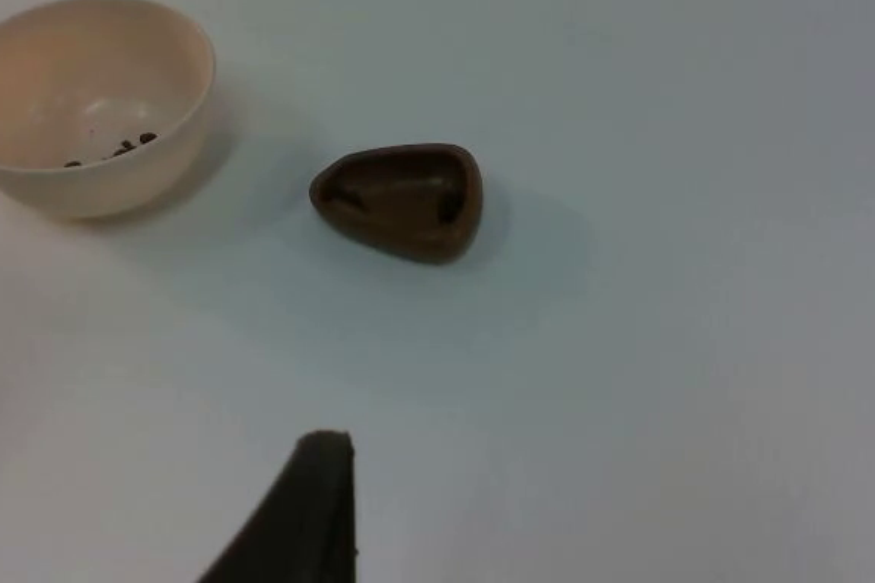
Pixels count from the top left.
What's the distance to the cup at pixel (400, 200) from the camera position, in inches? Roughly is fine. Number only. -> 20
